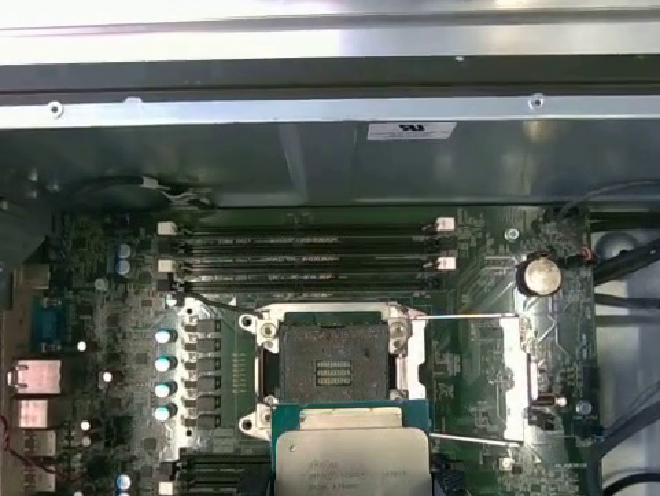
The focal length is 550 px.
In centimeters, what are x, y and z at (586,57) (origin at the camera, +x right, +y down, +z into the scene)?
(7.3, -5.4, 15.8)

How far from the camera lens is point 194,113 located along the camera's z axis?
0.16 meters

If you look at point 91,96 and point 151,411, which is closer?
point 91,96

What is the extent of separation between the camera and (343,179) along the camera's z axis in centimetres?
25.6

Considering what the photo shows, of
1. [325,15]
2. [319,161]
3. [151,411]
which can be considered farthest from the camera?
[325,15]

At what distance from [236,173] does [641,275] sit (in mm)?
239

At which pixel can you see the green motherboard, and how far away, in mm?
(487, 264), 301 mm

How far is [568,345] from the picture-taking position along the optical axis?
29.5 cm

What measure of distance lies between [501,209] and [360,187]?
0.09 metres

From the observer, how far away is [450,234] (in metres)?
0.29

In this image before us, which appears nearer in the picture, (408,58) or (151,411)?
(408,58)

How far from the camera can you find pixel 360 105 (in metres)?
0.16

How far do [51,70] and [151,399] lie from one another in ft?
0.62

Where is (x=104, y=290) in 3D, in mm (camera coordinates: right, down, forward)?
(-125, 24, 299)

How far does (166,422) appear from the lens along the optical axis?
28.9cm

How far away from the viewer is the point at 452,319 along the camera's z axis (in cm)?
29.7

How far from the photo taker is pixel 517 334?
25.1 cm

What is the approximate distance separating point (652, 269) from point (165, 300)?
0.919 ft
